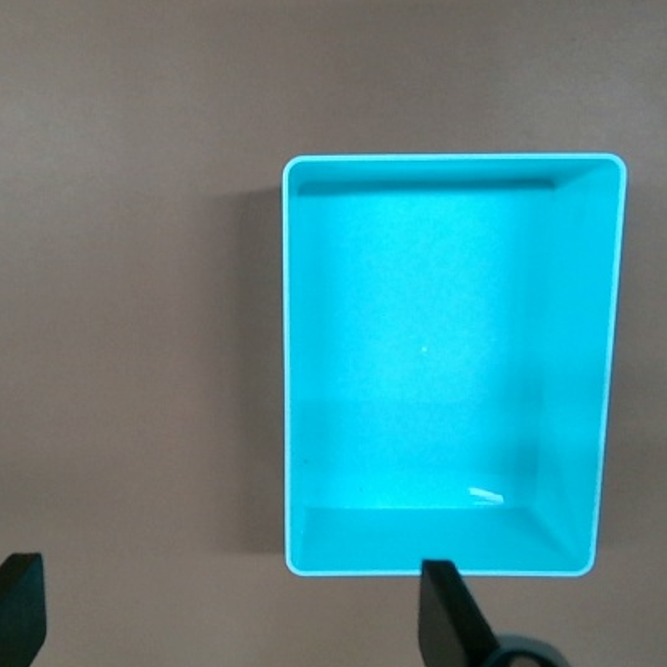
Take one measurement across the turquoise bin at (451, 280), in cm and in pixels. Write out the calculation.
Physical size ≈ 25.7 cm
Edge pixels: (285, 364), (611, 364)
Size in pixels = 611 - 285 = 326 px
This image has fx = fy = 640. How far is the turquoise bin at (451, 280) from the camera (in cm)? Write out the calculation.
Distance = focal length · physical size / size in pixels = 640 · 25.7 / 326 = 50.5 cm
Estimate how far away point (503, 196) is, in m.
0.538
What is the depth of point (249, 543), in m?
0.598
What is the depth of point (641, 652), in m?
0.601
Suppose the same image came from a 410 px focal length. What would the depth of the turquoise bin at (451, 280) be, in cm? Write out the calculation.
Distance = focal length · physical size / size in pixels = 410 · 25.7 / 326 = 32.3 cm
